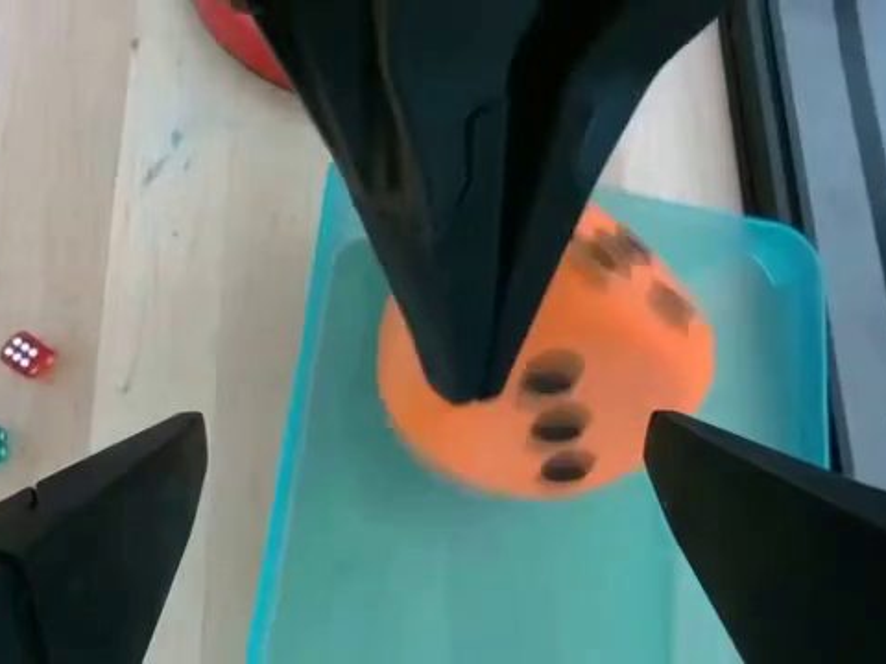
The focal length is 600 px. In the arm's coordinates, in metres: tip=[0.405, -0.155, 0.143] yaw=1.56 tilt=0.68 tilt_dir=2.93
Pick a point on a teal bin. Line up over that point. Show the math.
Teal bin: pixel (309, 535)
Spot straight below the gripper: (340, 483)
Error right in the picture ≈ -0.012 m
Error up in the picture ≈ -0.020 m
Picture right, in the arm's axes = (cos(yaw), sin(yaw)) = (cos(1.56), sin(1.56)) = (0.011, 1.000)
Picture up, in the arm's axes = (-sin(yaw), cos(yaw)) = (-1.000, 0.011)
Move = error right * picture right + error up * picture up = -0.012 * (0.011, 1.000) + (-0.020) * (-1.000, 0.011) = (0.020, -0.012) m
Target = tip + move = (0.405, -0.155) + (0.020, -0.012) = (0.425, -0.167) m
Distance to move = sqrt(0.020^2 + (-0.012)^2) = 0.023 m
Lined up before the move (within 0.02 m)? 0.023 >= 0.02, so no
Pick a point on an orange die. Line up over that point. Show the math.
Orange die: pixel (558, 399)
Spot straight below the gripper: (340, 483)
Error right in the picture ≈ 0.051 m
Error up in the picture ≈ 0.018 m
Picture right, in the arm's axes = (cos(yaw), sin(yaw)) = (cos(1.56), sin(1.56)) = (0.011, 1.000)
Picture up, in the arm's axes = (-sin(yaw), cos(yaw)) = (-1.000, 0.011)
Move = error right * picture right + error up * picture up = 0.051 * (0.011, 1.000) + 0.018 * (-1.000, 0.011) = (-0.017, 0.051) m
Target = tip + move = (0.405, -0.155) + (-0.017, 0.051) = (0.388, -0.104) m
Distance to move = sqrt((-0.017)^2 + 0.051^2) = 0.054 m
Lined up before the move (within 0.02 m)? 0.054 >= 0.02, so no
